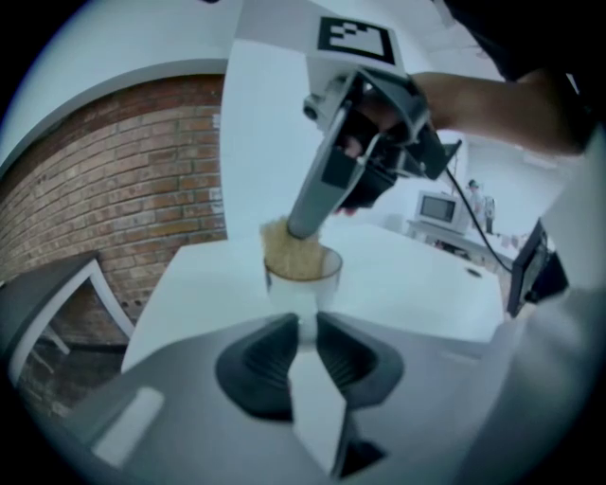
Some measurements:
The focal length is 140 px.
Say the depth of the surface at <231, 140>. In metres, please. 0.331 metres
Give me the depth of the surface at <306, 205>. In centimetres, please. 10.1 centimetres
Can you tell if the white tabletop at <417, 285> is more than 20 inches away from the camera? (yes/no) no
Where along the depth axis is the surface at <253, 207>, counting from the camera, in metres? 0.429 metres
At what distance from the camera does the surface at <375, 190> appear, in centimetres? 14.1 centimetres
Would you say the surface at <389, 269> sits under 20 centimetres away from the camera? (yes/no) no
